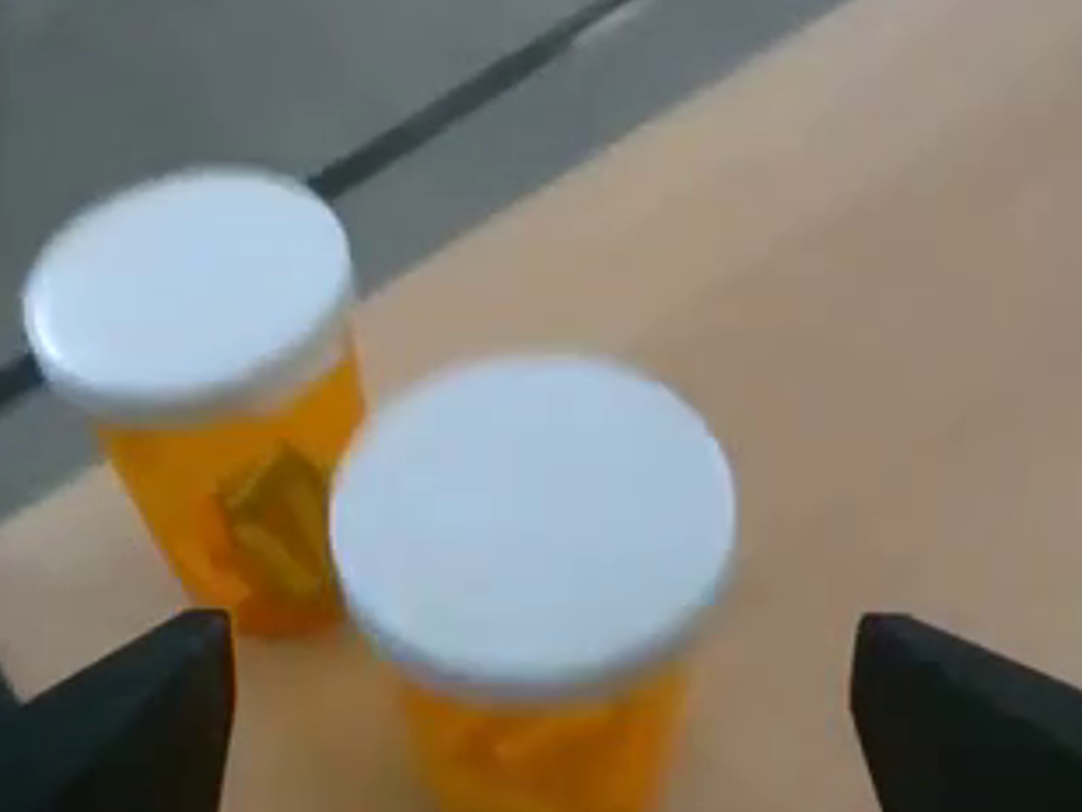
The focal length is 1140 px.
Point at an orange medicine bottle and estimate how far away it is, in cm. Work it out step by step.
Position in the image: (190, 278)
Edge pixels: (90, 415), (358, 392)
Size in the image = sqrt((358 - 90)^2 + (415 - 392)^2) = 269 px
Physical size ≈ 3.7 cm
Depth = focal length * physical size / size in the image = 1140 * 3.7 / 269 = 15.7 cm
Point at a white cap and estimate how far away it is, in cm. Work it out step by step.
Position in the image: (530, 488)
Edge pixels: (330, 530), (733, 530)
Size in the image = 733 - 330 = 403 px
Physical size ≈ 4.4 cm
Depth = focal length * physical size / size in the image = 1140 * 4.4 / 403 = 12.4 cm
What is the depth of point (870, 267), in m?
0.236
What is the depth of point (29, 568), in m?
0.209
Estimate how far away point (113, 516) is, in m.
0.213
